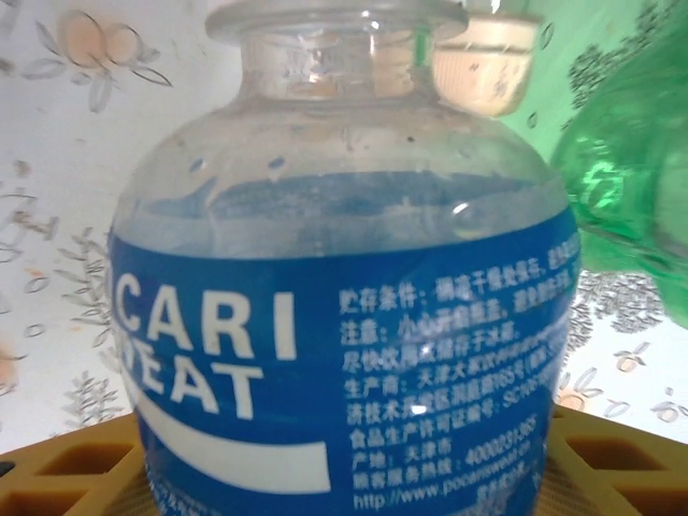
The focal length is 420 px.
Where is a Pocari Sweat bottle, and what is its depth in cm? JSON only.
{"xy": [345, 252], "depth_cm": 4.6}
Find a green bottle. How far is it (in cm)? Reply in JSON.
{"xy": [619, 158], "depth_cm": 7.3}
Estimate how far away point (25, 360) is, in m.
0.13
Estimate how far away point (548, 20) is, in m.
0.11
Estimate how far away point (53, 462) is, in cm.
6.5
